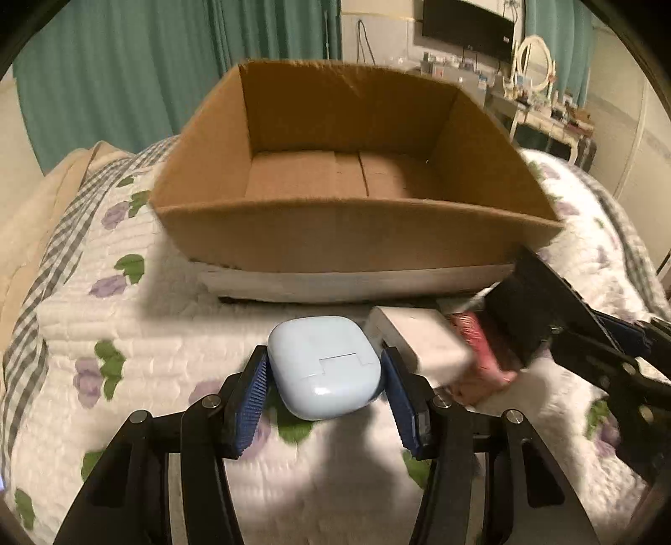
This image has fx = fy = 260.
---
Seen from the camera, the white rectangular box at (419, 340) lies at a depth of 11.8 cm.
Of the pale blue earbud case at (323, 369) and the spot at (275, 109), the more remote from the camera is the spot at (275, 109).
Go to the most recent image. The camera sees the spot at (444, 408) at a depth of 7.1 cm.
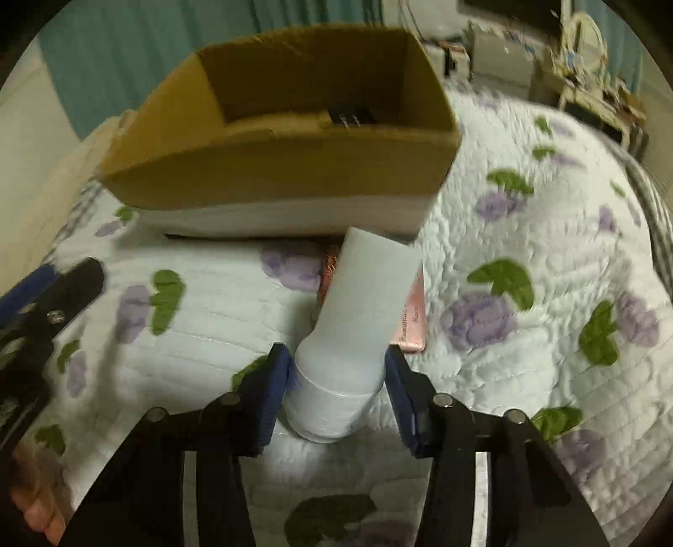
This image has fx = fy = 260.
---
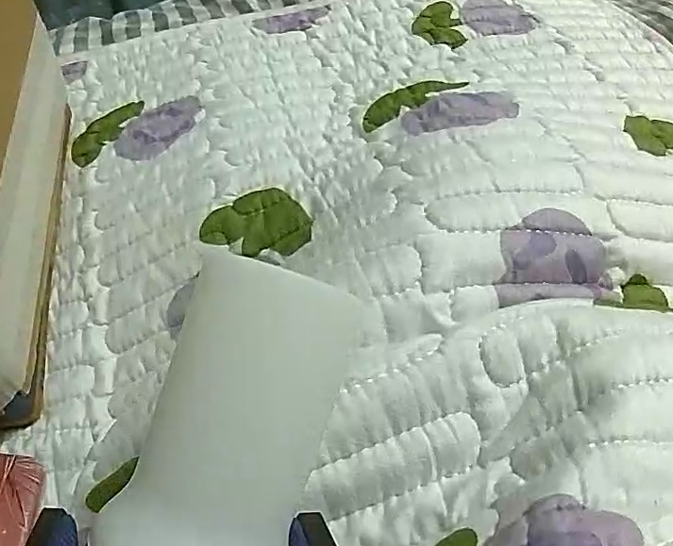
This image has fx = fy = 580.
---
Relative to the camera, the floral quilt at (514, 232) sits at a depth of 16.6 cm.
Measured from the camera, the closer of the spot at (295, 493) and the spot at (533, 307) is the spot at (295, 493).
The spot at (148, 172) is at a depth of 24.6 cm.
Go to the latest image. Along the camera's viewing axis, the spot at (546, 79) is 24.5 cm out.
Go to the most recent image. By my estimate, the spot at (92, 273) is 22.1 cm from the camera.
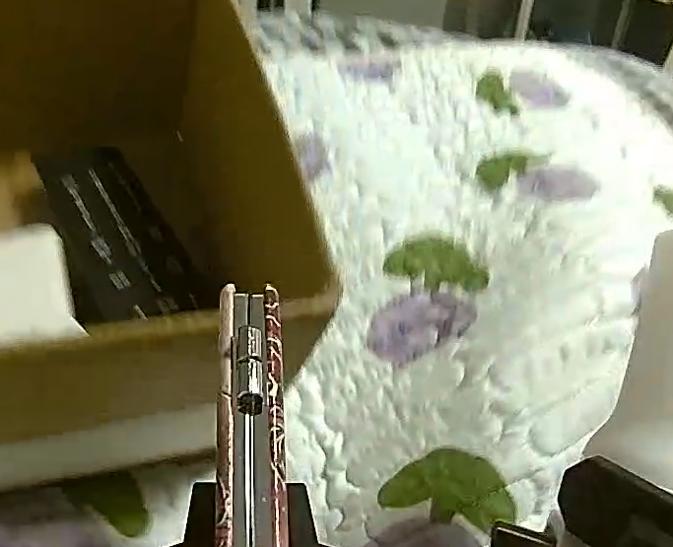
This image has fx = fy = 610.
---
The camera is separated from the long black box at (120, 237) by 22.3 cm.
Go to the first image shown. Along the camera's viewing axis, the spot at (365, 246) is 10.7 cm out.
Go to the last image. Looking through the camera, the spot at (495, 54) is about 41.8 cm away.
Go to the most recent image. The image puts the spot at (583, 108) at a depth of 38.7 cm.
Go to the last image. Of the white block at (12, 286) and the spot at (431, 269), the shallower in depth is the white block at (12, 286).
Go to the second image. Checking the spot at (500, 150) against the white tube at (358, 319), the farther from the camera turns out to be the spot at (500, 150).
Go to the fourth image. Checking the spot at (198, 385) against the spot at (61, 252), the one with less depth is the spot at (198, 385).
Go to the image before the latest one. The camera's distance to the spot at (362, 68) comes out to 27.8 cm.
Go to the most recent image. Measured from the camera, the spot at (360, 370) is 25.0 cm away.
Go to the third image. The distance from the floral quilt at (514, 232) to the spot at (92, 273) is 16.0 cm.
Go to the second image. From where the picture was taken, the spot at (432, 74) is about 11.6 cm away.
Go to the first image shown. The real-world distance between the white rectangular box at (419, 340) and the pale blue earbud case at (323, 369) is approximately 5.1 cm.
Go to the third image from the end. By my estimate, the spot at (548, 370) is 11.2 cm from the camera.
